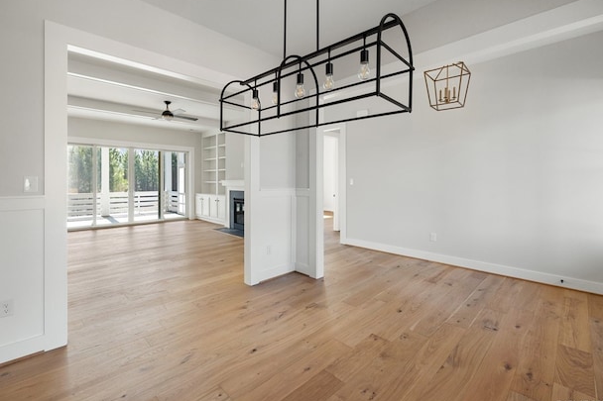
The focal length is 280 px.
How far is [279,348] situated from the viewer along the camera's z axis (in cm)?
203

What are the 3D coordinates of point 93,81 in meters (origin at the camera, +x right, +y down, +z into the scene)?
(-3.35, -1.92, 4.62)

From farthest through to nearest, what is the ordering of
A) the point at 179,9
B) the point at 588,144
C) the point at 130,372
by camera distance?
the point at 588,144
the point at 179,9
the point at 130,372

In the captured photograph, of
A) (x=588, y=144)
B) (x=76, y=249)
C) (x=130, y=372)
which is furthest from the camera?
(x=76, y=249)

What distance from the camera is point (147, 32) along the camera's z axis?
95.6 inches

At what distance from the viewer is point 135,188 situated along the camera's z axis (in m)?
7.81

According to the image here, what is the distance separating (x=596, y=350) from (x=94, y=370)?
340 cm

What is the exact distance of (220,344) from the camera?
2.07 meters

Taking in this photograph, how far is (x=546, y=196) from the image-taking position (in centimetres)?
334

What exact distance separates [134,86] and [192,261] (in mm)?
3026

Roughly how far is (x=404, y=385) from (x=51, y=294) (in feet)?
7.97

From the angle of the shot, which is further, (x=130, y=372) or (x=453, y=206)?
(x=453, y=206)

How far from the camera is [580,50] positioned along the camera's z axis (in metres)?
3.09

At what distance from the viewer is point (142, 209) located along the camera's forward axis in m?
8.00

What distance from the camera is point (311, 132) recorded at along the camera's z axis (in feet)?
11.5

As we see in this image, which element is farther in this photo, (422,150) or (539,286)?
(422,150)

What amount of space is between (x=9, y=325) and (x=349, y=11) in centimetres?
354

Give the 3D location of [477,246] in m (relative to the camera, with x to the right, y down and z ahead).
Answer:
(2.40, 0.62, 3.86)

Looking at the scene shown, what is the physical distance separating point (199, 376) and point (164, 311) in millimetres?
1076

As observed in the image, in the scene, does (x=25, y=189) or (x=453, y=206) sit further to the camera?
(x=453, y=206)

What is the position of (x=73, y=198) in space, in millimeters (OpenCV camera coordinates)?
(-5512, -43, 6903)

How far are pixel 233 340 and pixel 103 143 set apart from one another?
23.8ft

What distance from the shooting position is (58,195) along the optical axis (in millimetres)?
2027
